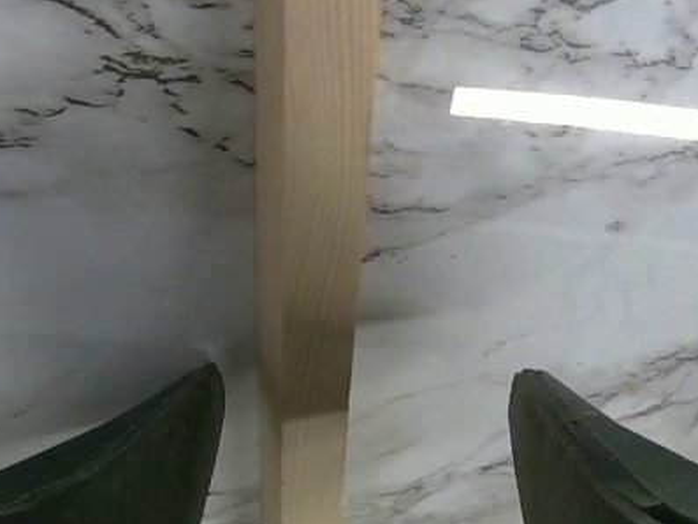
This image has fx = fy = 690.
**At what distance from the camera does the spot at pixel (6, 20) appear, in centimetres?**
10.6 cm

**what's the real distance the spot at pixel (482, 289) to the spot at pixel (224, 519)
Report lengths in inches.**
3.5 in

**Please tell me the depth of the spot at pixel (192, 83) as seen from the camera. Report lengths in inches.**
4.7 in

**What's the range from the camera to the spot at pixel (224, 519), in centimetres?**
17.8 cm

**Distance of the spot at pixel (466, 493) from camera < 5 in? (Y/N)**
N

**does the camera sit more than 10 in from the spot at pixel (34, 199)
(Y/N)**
N

